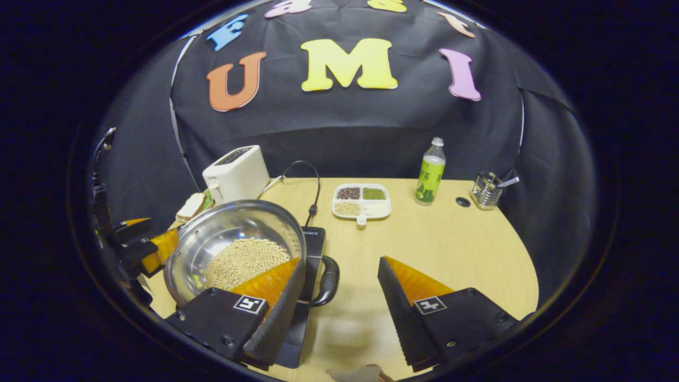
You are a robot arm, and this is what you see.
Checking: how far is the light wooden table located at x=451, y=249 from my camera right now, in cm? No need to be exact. I'd estimate 32 cm.
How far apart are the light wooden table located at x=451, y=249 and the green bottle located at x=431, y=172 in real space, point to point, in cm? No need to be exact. Approximately 23 cm.
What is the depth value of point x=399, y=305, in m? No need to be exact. The depth is 0.08 m.
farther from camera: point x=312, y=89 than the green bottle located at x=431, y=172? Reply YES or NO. YES.
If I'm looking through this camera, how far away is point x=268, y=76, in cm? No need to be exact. Its depth is about 46 cm.
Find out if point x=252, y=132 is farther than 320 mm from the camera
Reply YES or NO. YES.
